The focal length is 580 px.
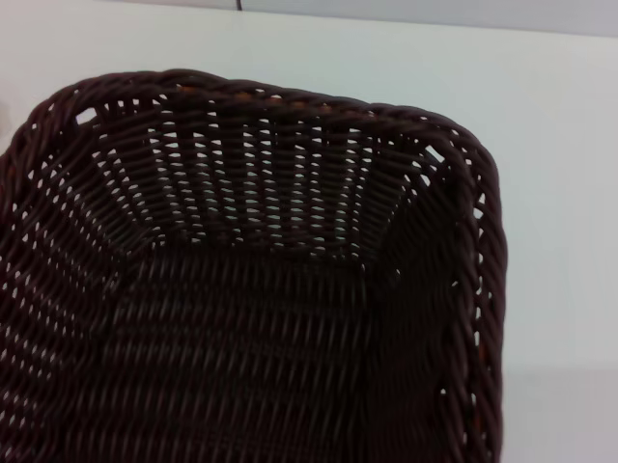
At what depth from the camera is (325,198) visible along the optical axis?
29.9 centimetres

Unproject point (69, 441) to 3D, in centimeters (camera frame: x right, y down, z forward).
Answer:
(-11.9, 10.0, 28.4)

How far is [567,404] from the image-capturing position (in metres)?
0.299

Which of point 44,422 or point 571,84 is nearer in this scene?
point 44,422

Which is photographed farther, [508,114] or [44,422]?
[508,114]

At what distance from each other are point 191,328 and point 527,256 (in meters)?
0.198

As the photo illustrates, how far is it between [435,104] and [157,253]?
21.9 centimetres

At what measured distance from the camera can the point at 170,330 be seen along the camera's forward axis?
1.035 feet

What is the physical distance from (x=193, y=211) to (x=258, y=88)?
0.304 ft

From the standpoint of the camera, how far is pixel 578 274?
34.0 cm

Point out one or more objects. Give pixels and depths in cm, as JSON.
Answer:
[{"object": "basket", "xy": [291, 96], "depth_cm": 26.2}]

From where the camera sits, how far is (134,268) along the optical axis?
0.336 metres

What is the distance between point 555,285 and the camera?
1.104 feet

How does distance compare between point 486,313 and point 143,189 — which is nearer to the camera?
point 486,313

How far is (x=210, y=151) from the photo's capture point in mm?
290

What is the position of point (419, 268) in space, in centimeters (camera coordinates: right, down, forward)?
(4.7, 1.6, 26.7)

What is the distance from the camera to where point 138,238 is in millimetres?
335

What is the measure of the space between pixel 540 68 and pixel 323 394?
296 millimetres
